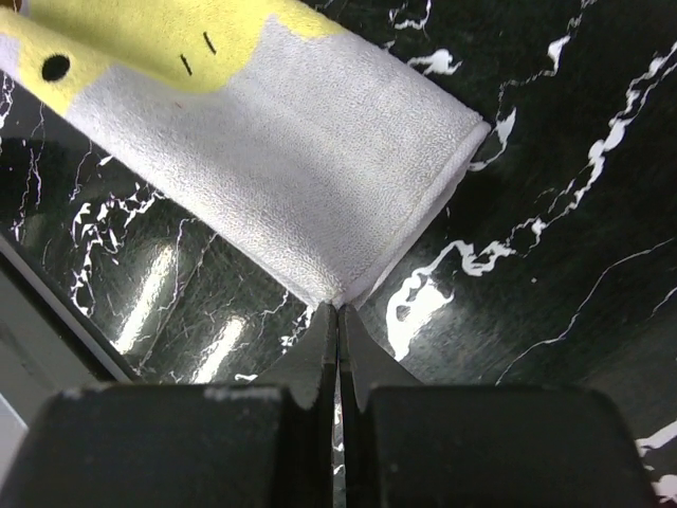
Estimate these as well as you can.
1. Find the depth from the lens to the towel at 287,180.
6.8 in.
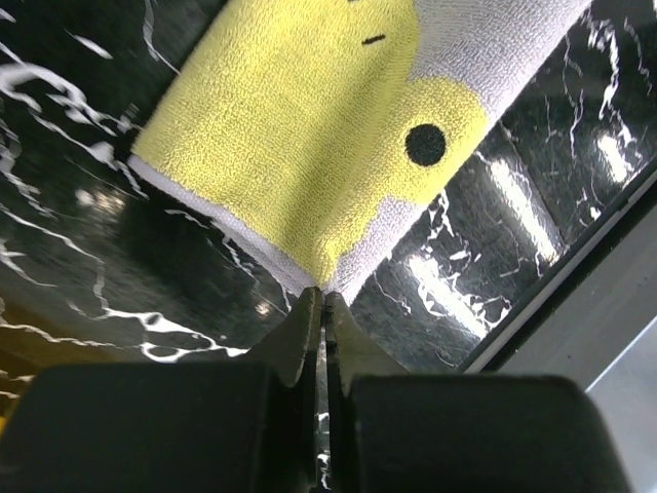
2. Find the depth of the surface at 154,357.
8.1 in.
